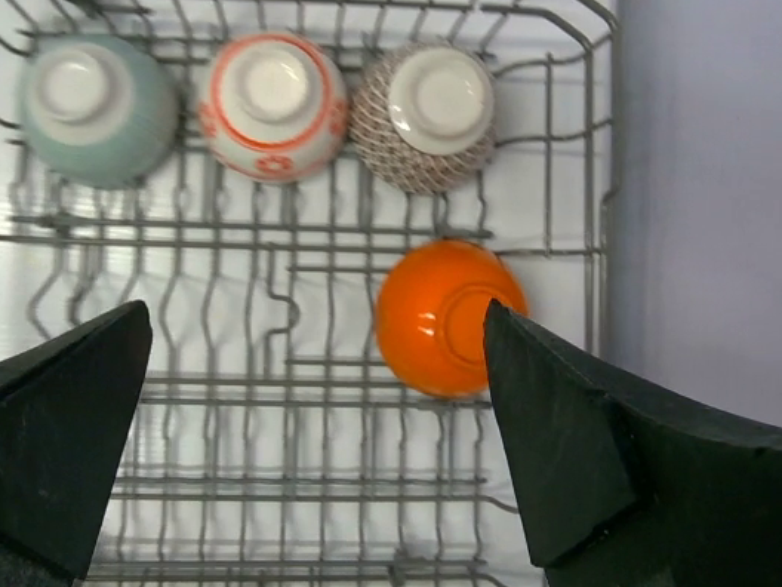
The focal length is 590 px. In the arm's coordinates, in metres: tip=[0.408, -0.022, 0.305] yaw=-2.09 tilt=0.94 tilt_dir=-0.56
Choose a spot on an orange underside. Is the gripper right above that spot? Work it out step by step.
Orange underside: pixel (449, 314)
Where the gripper would land: (310, 295)
Error right in the image ≈ 0.091 m
Error up in the image ≈ -0.012 m
Image right, in the arm's axes = (cos(yaw), sin(yaw)) = (cos(-2.09), sin(-2.09)) = (-0.496, -0.868)
Image up, in the arm's axes = (-sin(yaw), cos(yaw)) = (0.868, -0.496)
Move = error right · image right + error up · image up = 0.091 · (-0.496, -0.868) + (-0.012) · (0.868, -0.496) = (-0.056, -0.073) m
Goal = tip + move = (0.408, -0.022) + (-0.056, -0.073) = (0.352, -0.095) m
Length of the move = √((-0.056)² + (-0.073)²) = 0.092 m
Lined up (within 0.02 m)? 0.092 ≥ 0.02, so no
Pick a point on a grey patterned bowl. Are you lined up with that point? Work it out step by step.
Grey patterned bowl: pixel (440, 100)
Where the gripper would land: (310, 295)
Error right in the image ≈ 0.085 m
Error up in the image ≈ 0.129 m
Image right, in the arm's axes = (cos(yaw), sin(yaw)) = (cos(-2.09), sin(-2.09)) = (-0.496, -0.868)
Image up, in the arm's axes = (-sin(yaw), cos(yaw)) = (0.868, -0.496)
Move = error right · image right + error up · image up = 0.085 · (-0.496, -0.868) + 0.129 · (0.868, -0.496) = (0.070, -0.138) m
Goal = tip + move = (0.408, -0.022) + (0.070, -0.138) = (0.478, -0.160) m
Length of the move = √(0.070² + (-0.138)²) = 0.155 m
Lined up (within 0.02 m)? 0.155 ≥ 0.02, so no
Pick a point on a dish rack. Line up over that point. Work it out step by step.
Dish rack: pixel (221, 383)
Where the gripper would land: (310, 295)
Error right in the image ≈ -0.065 m
Error up in the image ≈ -0.065 m
Image right, in the arm's axes = (cos(yaw), sin(yaw)) = (cos(-2.09), sin(-2.09)) = (-0.496, -0.868)
Image up, in the arm's axes = (-sin(yaw), cos(yaw)) = (0.868, -0.496)
Move = error right · image right + error up · image up = -0.065 · (-0.496, -0.868) + (-0.065) · (0.868, -0.496) = (-0.024, 0.089) m
Goal = tip + move = (0.408, -0.022) + (-0.024, 0.089) = (0.384, 0.067) m
Length of the move = √((-0.024)² + 0.089²) = 0.092 m
Already lined up (within 0.02 m)? 0.092 ≥ 0.02, so no
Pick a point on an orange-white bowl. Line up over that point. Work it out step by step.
Orange-white bowl: pixel (274, 104)
Where the gripper would land: (310, 295)
Error right in the image ≈ -0.024 m
Error up in the image ≈ 0.125 m
Image right, in the arm's axes = (cos(yaw), sin(yaw)) = (cos(-2.09), sin(-2.09)) = (-0.496, -0.868)
Image up, in the arm's axes = (-sin(yaw), cos(yaw)) = (0.868, -0.496)
Move = error right · image right + error up · image up = -0.024 · (-0.496, -0.868) + 0.125 · (0.868, -0.496) = (0.120, -0.041) m
Goal = tip + move = (0.408, -0.022) + (0.120, -0.041) = (0.528, -0.063) m
Length of the move = √(0.120² + (-0.041)²) = 0.127 m
Already lined up (within 0.02 m)? 0.127 ≥ 0.02, so no
